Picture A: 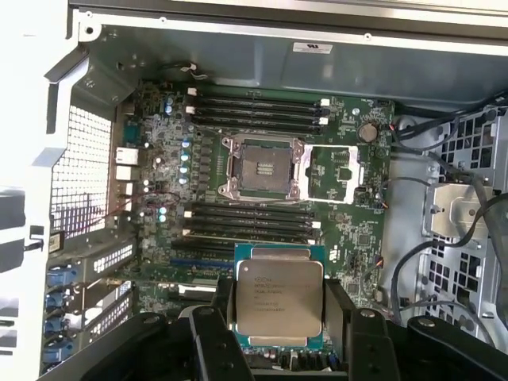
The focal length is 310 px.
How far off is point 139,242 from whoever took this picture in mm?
364 mm
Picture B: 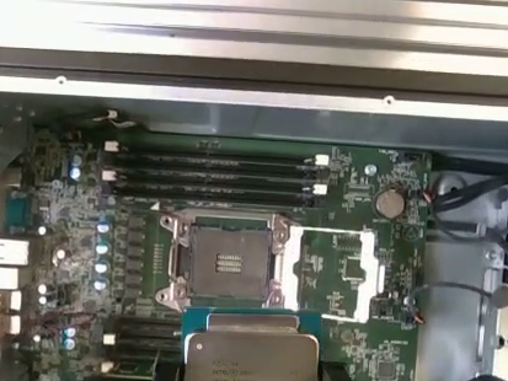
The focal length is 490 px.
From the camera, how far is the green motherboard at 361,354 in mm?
358 mm
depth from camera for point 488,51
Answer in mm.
395 mm
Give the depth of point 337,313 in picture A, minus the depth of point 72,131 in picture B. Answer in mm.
-215 mm
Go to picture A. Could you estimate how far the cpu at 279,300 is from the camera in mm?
154 mm
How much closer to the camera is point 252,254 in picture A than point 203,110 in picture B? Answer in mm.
111 mm
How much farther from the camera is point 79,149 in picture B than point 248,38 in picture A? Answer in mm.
127 mm
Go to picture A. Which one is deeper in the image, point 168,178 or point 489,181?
point 168,178
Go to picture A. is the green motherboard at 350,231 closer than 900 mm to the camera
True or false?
true
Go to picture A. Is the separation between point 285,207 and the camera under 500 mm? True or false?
true
